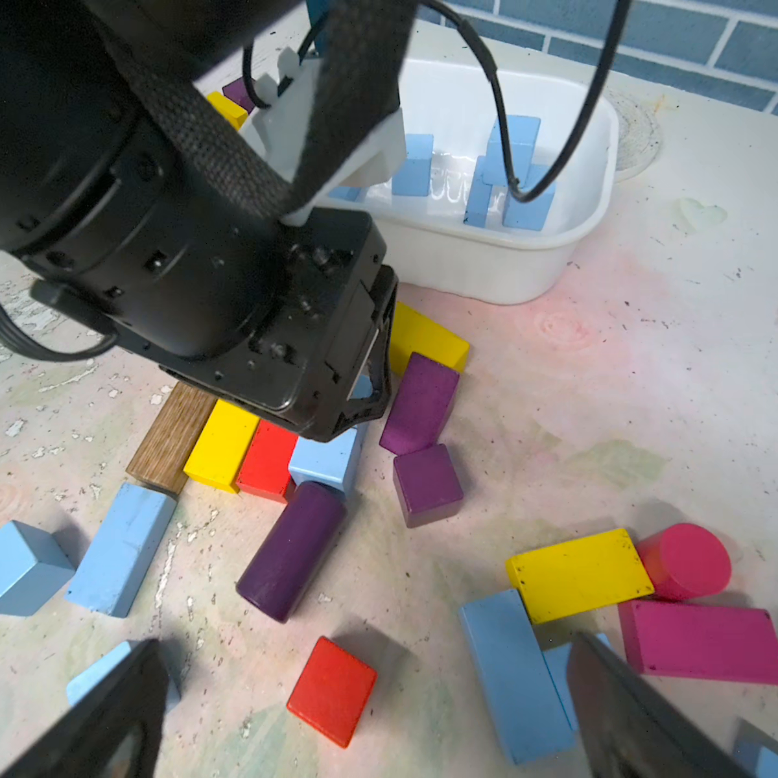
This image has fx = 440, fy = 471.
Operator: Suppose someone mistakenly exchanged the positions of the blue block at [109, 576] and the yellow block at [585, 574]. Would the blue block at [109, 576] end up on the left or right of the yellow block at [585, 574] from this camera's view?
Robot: right
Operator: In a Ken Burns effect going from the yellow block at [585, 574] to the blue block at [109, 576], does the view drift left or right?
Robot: left
